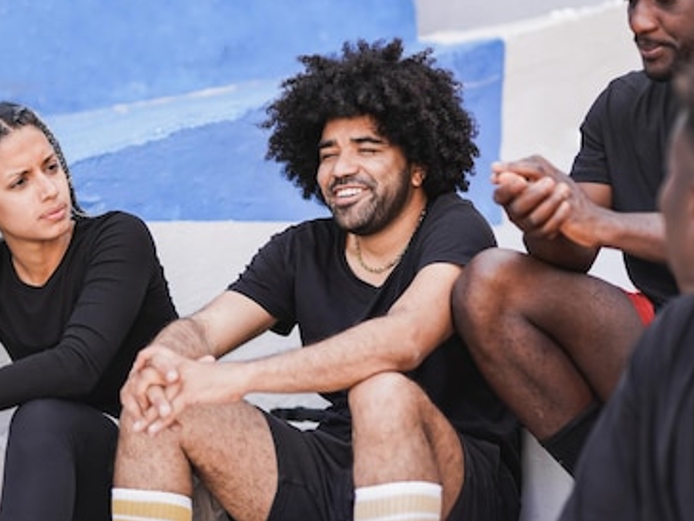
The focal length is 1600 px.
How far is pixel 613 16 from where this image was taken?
18.4ft

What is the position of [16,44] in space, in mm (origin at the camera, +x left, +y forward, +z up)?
(1100, 5333, 717)

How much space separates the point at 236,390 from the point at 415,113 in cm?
95

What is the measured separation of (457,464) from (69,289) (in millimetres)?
1115

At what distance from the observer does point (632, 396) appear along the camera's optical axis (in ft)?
6.91

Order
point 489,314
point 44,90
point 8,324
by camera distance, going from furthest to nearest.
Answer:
1. point 44,90
2. point 8,324
3. point 489,314

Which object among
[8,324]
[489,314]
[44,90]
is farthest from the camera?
[44,90]

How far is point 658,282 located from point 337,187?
78 cm

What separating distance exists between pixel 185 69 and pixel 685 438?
392 centimetres

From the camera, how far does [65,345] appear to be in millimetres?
3606

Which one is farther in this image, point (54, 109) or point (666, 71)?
point (54, 109)

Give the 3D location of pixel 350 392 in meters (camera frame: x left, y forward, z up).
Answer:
(-0.01, 3.18, -0.26)

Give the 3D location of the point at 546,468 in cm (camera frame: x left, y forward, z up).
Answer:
(-44, 353, -46)

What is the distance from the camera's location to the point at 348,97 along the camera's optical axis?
12.4 ft

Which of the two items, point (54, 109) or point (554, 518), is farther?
point (54, 109)

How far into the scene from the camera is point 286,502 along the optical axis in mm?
3357

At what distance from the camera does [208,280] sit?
178 inches

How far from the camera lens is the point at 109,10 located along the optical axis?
5.51 m

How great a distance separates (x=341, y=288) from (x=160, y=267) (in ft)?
1.75

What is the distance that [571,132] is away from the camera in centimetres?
566

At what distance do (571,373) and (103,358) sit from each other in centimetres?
110

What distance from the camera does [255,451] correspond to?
3.34 metres

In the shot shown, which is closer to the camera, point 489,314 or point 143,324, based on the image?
point 489,314
